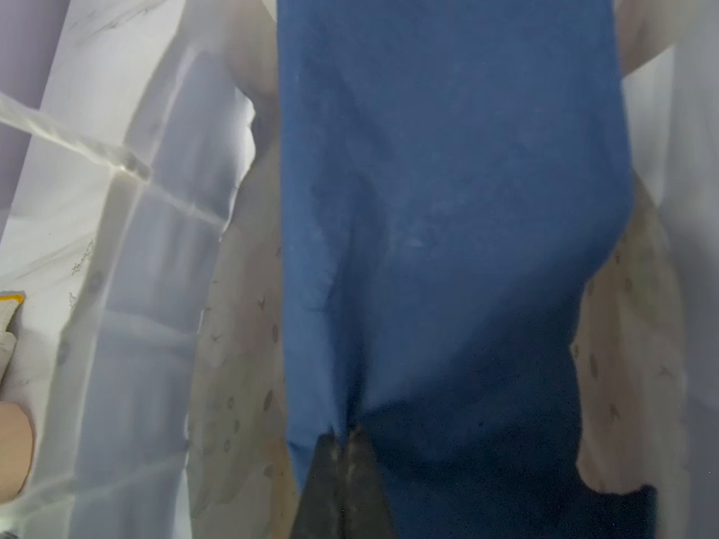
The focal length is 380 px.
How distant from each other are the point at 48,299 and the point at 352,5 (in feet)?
1.79

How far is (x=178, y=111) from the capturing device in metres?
0.10

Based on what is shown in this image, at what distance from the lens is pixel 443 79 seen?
9.4 cm

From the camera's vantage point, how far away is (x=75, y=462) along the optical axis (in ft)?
0.31

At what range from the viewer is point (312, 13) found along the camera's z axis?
0.10 metres

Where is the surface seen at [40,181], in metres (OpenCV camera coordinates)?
(-0.454, -0.117, 0.505)

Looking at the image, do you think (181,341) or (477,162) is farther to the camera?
(181,341)

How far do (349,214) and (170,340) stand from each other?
2.85 inches

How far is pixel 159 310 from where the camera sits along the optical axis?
4.59 inches

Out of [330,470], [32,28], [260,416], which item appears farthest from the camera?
[32,28]

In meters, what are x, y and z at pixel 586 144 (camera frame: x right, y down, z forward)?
(0.053, -0.028, 0.089)

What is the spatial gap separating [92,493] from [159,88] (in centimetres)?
10.0

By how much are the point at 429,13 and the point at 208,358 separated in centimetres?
12.8

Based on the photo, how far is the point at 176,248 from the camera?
11.8cm

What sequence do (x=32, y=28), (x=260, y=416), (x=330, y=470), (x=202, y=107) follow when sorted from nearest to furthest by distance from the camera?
(x=330, y=470) → (x=202, y=107) → (x=260, y=416) → (x=32, y=28)

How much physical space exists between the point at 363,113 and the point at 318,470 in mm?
80

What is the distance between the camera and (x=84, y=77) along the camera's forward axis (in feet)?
1.68

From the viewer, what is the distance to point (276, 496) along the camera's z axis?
0.615 feet

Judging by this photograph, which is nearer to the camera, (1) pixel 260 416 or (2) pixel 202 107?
(2) pixel 202 107

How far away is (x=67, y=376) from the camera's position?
0.306 ft

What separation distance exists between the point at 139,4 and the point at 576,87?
638 millimetres

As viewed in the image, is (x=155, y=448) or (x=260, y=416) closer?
(x=155, y=448)

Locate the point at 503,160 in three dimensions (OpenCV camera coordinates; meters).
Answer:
(0.034, -0.025, 0.092)
